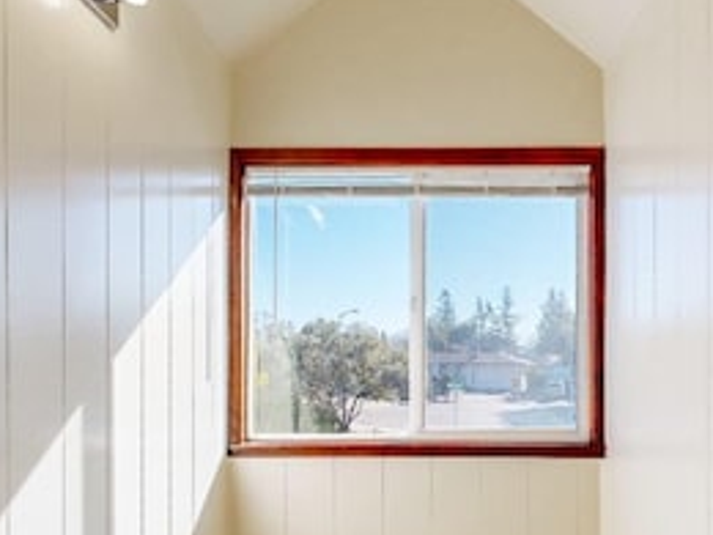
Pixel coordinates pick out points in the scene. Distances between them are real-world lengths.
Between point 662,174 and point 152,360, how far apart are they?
5.57 ft

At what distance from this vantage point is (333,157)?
3.49 meters

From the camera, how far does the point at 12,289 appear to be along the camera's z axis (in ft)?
5.53

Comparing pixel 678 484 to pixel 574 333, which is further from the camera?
pixel 574 333

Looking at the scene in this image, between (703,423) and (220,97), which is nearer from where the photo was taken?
(703,423)

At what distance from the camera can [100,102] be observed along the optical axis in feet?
7.05

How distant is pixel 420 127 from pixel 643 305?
1.26 m

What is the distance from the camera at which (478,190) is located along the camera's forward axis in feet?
11.5

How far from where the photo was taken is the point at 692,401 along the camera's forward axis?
2.14 meters

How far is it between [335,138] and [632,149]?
125cm

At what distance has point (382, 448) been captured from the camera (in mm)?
3339

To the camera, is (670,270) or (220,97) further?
(220,97)

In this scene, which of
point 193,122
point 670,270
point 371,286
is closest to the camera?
point 670,270

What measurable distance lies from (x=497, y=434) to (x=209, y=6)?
2.04m

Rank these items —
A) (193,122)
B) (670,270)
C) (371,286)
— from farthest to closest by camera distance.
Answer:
(371,286)
(193,122)
(670,270)

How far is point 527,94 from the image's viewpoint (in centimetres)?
344

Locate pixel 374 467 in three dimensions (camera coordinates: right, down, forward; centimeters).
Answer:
(8, 86, 333)

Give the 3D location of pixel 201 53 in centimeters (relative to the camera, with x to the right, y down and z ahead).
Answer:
(-55, -77, 308)

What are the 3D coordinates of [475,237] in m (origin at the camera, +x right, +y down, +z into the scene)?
(0.53, -0.13, 3.49)

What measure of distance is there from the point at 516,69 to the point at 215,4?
1.28 m

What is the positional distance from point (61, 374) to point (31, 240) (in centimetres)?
32

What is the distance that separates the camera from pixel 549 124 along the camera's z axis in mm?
3414

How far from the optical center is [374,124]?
3478mm
